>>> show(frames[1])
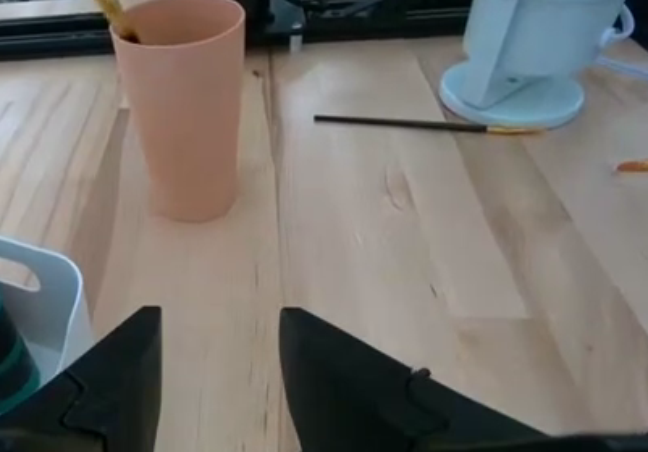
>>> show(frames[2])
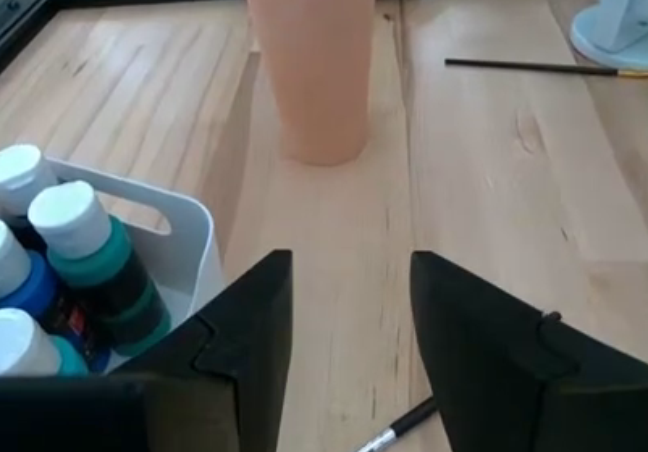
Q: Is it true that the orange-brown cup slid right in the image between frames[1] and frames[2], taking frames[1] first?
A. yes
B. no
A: A
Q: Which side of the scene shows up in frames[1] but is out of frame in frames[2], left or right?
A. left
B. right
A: B
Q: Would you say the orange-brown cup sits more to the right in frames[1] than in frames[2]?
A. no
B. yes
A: A
